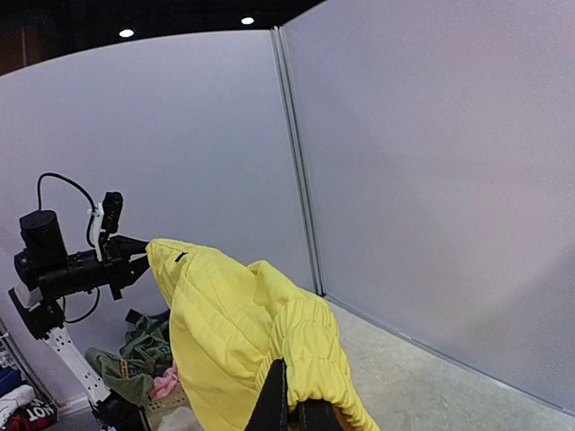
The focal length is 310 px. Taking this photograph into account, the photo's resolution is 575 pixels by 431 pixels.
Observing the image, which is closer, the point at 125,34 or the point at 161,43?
the point at 161,43

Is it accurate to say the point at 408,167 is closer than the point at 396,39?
No

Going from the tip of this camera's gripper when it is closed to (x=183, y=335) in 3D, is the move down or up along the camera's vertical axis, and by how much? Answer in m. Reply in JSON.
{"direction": "down", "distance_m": 0.031}

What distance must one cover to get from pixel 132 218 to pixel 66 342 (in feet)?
1.201

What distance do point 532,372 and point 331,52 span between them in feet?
3.023

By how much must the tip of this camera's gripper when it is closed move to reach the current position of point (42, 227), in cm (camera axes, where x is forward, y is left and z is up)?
(21.3, 31.8, 3.6)

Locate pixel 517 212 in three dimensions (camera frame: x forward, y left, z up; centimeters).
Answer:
(46.0, -42.2, 0.4)

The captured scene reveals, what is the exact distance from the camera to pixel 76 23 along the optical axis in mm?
2287

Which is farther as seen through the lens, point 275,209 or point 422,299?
point 275,209

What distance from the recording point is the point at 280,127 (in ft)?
3.083

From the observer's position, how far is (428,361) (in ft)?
2.244

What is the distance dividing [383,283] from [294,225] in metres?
0.358

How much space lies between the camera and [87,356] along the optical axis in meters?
0.549

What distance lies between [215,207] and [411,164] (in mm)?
546

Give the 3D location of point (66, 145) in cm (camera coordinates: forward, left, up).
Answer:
(61.6, 56.0, 17.4)

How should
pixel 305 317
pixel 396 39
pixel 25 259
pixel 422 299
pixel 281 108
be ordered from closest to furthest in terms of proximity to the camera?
pixel 305 317, pixel 25 259, pixel 396 39, pixel 422 299, pixel 281 108

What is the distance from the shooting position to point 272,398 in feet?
0.224

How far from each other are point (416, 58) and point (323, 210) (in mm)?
553

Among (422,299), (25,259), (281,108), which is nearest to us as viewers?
(25,259)

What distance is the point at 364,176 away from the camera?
775 mm

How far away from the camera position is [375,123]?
69.0 cm

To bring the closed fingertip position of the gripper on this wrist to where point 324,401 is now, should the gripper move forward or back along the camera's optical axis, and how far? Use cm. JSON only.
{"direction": "back", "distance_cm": 2.7}

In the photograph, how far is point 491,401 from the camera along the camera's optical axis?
500mm

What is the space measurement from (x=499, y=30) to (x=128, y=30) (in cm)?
355.7

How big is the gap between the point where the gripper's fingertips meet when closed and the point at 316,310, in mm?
23

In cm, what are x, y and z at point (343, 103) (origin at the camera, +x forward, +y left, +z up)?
(75.1, -14.1, 28.7)

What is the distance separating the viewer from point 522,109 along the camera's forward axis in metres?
0.394
